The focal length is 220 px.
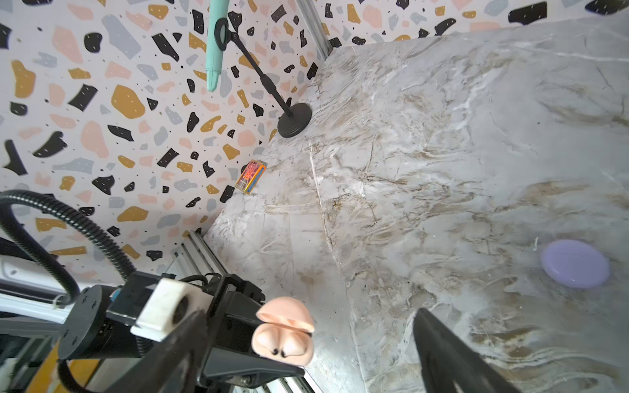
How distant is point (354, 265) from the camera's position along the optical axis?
0.381 meters

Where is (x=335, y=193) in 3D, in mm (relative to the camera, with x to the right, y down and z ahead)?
(44, -6, 468)

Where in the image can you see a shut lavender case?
(575, 264)

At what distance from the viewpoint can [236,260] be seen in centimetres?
52.2

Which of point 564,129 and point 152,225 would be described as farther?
point 152,225

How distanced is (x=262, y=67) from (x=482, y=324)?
2.443 ft

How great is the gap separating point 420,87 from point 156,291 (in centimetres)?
55.8

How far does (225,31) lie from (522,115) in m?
0.561

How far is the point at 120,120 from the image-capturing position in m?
0.491

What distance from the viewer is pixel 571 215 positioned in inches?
11.00

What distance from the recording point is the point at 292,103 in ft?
2.552

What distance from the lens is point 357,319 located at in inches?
13.42

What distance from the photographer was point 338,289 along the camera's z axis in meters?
0.375

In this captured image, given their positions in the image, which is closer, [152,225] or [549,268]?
[549,268]

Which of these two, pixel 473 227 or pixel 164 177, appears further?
pixel 164 177

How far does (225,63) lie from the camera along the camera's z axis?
0.603 meters

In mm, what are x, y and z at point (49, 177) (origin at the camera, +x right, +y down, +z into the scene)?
(-545, -36, 443)

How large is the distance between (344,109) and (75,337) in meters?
0.584
